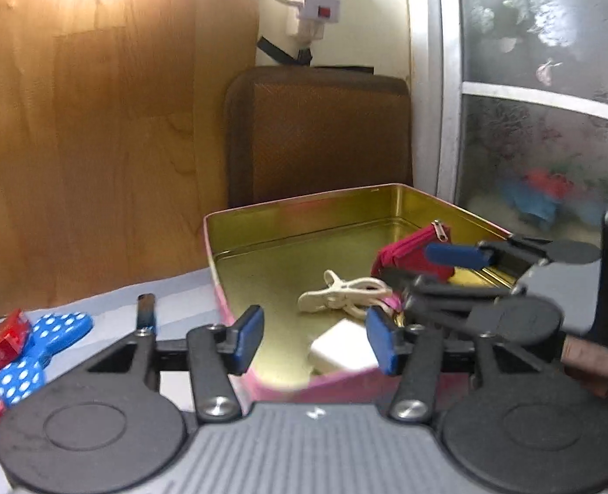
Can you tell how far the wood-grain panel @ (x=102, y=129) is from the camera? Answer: 31.9cm from the camera.
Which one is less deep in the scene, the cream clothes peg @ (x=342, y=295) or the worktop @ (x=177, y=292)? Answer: The cream clothes peg is closest.
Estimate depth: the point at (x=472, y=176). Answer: 56.9cm.
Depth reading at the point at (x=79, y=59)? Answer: Around 26.3cm.
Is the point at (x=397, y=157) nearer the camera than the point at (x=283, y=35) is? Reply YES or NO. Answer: NO
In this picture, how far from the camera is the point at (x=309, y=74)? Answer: It's 43.0cm away.
